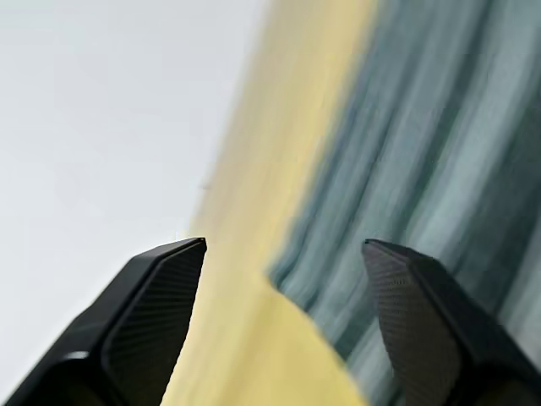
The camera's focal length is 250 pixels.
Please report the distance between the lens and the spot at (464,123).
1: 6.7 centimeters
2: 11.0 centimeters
2
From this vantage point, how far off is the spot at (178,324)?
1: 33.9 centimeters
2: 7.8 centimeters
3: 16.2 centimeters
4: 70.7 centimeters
2
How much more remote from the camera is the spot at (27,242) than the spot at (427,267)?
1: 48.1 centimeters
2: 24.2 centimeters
1
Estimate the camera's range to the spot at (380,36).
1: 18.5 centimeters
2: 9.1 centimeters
1
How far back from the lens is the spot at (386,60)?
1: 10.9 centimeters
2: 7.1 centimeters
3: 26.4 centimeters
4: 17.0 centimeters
4
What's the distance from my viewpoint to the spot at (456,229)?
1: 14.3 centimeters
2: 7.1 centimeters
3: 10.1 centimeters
3
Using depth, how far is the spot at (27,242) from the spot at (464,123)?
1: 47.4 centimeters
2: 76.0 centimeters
2
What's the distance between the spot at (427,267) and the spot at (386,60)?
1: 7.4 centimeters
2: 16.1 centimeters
2
